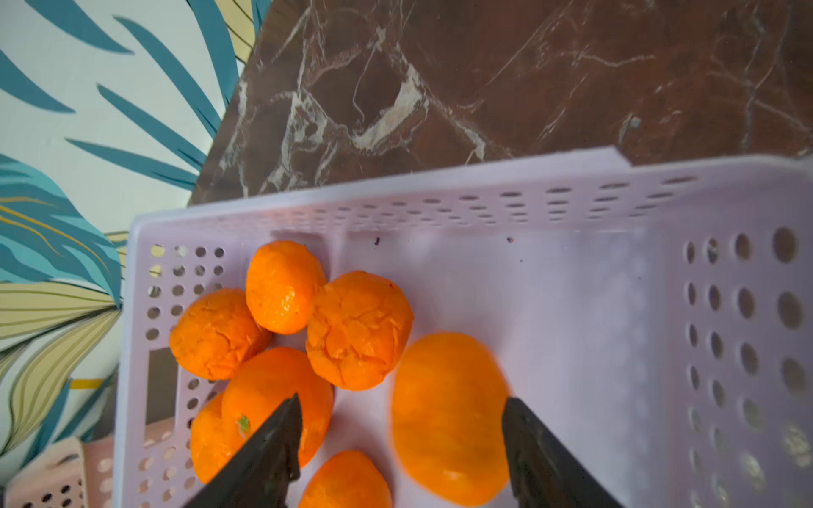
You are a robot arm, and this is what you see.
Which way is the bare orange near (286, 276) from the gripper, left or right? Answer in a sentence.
Measured against the claw, the bare orange near (286, 276) lies left.

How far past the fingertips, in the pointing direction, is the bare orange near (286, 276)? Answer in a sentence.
The forward offset of the bare orange near (286, 276) from the gripper's fingertips along the tool axis is 9.7 cm.

